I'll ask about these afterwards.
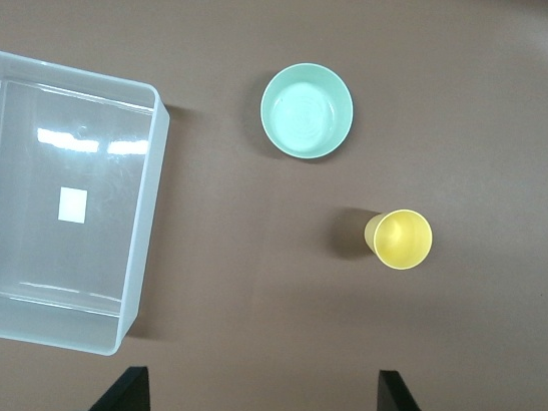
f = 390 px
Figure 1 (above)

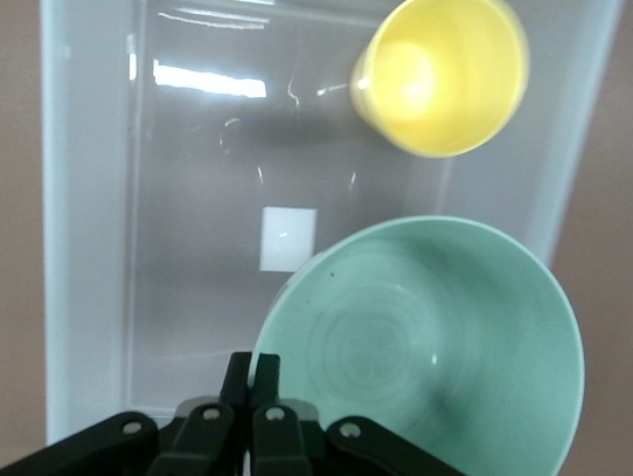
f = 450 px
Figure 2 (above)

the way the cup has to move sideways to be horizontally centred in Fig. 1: left.
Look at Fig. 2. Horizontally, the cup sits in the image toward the right.
